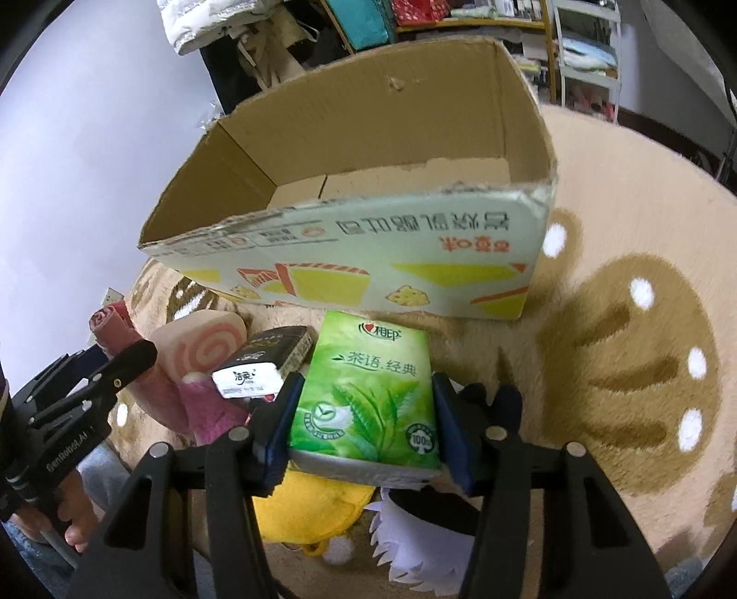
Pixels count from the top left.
How far back from the lens is the spot at column 326, row 281 in inches?
5.8 inches
Measure the spot at column 305, row 487 to the spot at column 599, row 325, straight line. I need it in inches.
7.3 inches
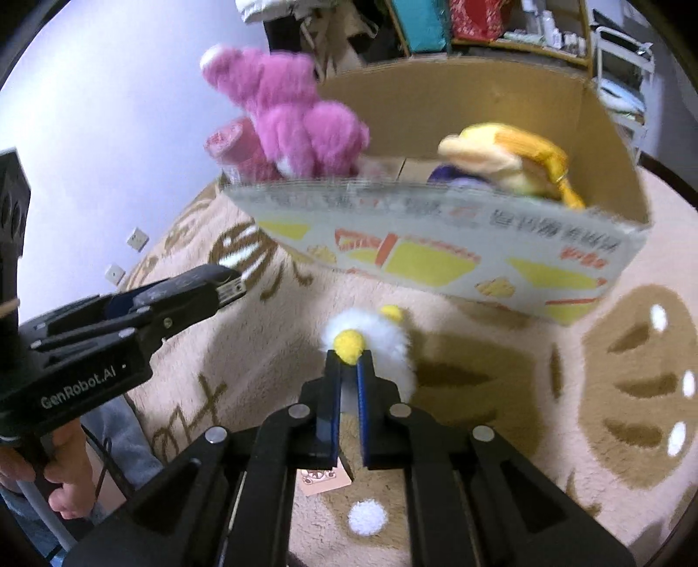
How far back from the lens is the spot at column 340, row 192 in inches?
4.7 inches
Measure the spot at column 565, row 179 to the spot at column 418, row 353, straight line. I need it in inches.
5.9 inches
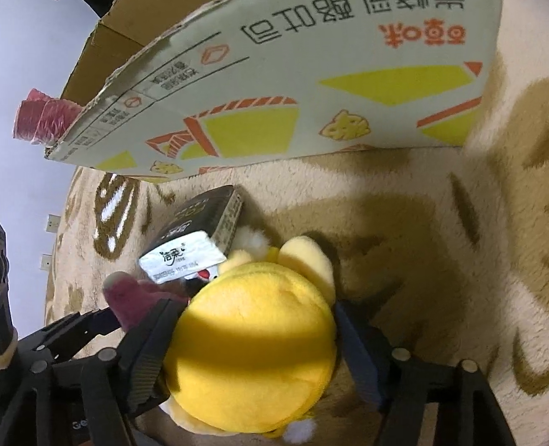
How far back from the lens is the spot at column 246, row 55 in inches?
2.5 inches
Measure the spot at column 246, row 55 to the spot at column 227, row 81, straight line. I need it in inches.
0.6 inches
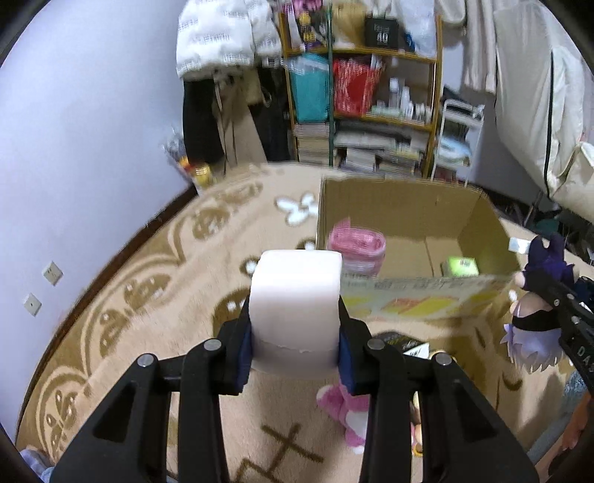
How far back from the lens is the spot at column 140, row 223 in inches?
39.8 inches
Measure the spot at column 304, row 325 to the spot at column 479, row 177, straight line. I need it in inches.
59.4 inches
